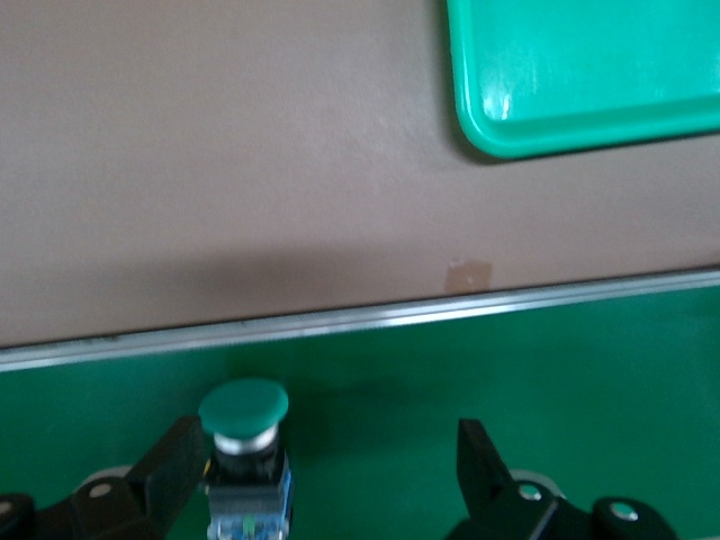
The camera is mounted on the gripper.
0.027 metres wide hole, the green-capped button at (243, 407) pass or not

Nope.

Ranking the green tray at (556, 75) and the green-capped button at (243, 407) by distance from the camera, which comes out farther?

green tray

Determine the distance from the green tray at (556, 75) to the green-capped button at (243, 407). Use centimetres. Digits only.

25.7

